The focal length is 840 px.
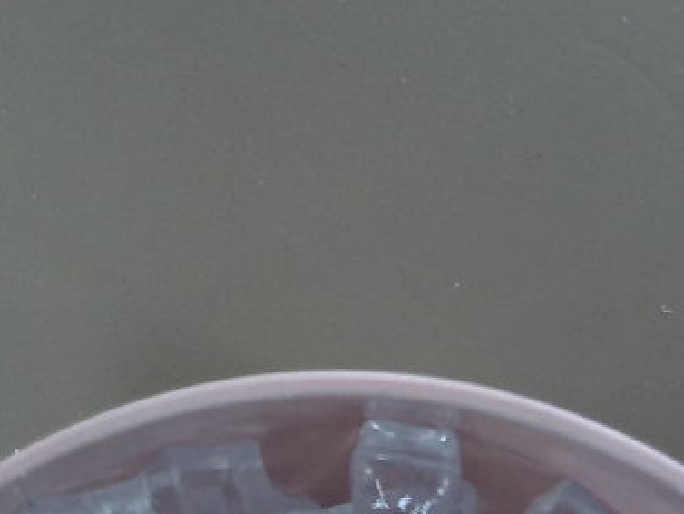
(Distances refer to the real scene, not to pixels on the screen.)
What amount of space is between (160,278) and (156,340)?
0.016m

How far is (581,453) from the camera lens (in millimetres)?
127

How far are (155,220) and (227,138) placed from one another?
29 millimetres

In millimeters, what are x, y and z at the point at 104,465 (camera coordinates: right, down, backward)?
(-39, 34, -138)

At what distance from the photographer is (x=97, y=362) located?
22.5cm

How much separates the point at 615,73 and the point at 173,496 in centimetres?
15.5

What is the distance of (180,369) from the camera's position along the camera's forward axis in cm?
22.4

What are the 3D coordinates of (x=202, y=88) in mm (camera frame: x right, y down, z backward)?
(-37, -45, -228)

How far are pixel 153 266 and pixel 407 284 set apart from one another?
6.7 centimetres

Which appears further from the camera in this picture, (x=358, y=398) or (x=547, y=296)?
(x=547, y=296)

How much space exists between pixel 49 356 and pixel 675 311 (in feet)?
0.541

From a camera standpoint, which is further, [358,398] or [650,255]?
[650,255]

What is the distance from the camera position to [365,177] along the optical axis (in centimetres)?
22.4

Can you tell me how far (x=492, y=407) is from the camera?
125 mm

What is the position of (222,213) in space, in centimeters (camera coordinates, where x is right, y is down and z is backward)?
(-3.2, -1.1, -22.5)

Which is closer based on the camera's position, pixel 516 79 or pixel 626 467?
pixel 626 467

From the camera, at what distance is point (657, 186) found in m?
0.219

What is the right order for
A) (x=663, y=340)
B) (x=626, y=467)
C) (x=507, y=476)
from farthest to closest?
(x=663, y=340) → (x=507, y=476) → (x=626, y=467)

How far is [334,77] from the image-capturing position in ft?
0.740

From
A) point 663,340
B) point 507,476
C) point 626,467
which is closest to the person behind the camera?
point 626,467

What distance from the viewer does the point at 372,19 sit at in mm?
226

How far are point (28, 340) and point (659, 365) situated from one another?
0.545ft

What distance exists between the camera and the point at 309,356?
0.727 feet
